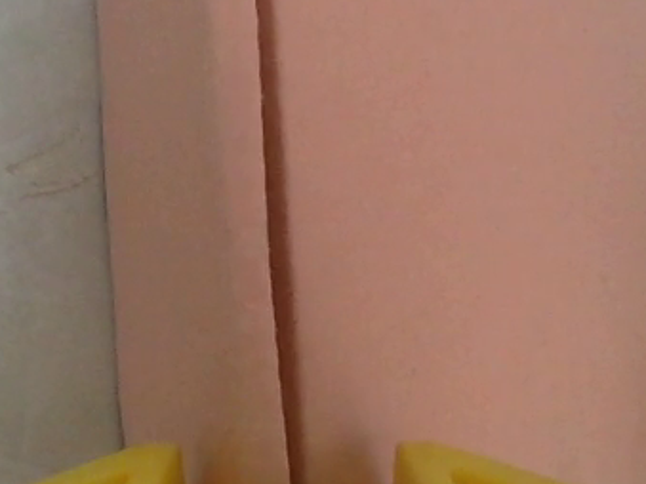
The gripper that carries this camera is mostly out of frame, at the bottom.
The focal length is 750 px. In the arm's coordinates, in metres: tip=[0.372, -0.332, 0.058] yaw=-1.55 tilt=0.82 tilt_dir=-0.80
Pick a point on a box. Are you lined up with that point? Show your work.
Box: pixel (448, 187)
Going straight down, the gripper lands at: (289, 481)
Error right in the picture: about 0.025 m
Error up in the picture: about 0.037 m
Picture right, in the arm's axes = (cos(yaw), sin(yaw)) = (cos(-1.55), sin(-1.55)) = (0.021, -1.000)
Picture up, in the arm's axes = (-sin(yaw), cos(yaw)) = (1.000, 0.021)
Move = error right * picture right + error up * picture up = 0.025 * (0.021, -1.000) + 0.037 * (1.000, 0.021) = (0.038, -0.024) m
New position = tip + move = (0.372, -0.332) + (0.038, -0.024) = (0.410, -0.356) m
Length of the move = sqrt(0.038^2 + (-0.024)^2) = 0.045 m
Lined up (within 0.02 m)? 0.045 >= 0.02, so no
